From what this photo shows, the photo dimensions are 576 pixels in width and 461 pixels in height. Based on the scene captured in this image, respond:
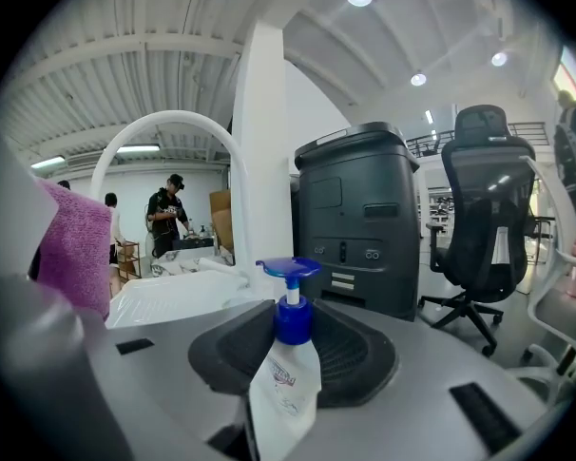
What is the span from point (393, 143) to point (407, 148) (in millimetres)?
85

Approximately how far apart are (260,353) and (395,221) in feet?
1.791

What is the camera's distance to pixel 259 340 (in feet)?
0.279

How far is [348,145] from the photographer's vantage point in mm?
493

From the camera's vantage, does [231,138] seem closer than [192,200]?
Yes

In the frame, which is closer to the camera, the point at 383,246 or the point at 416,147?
the point at 383,246

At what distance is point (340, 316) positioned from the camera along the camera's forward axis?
7.8 centimetres

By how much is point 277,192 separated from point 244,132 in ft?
1.011

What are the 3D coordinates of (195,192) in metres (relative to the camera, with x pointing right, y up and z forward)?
(-2.315, 0.944, 3.192)

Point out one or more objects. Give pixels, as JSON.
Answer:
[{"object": "soap dispenser", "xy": [284, 387]}]

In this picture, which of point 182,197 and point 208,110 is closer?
point 208,110

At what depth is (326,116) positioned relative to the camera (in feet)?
6.869

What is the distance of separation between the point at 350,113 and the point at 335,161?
6.425 metres

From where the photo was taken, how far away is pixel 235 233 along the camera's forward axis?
2.326ft

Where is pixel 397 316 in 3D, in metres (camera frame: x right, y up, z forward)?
(0.439, -0.346, 0.440)

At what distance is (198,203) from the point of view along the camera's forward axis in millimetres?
3233

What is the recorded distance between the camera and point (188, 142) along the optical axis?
2522 millimetres

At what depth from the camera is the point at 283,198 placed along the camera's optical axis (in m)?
0.673
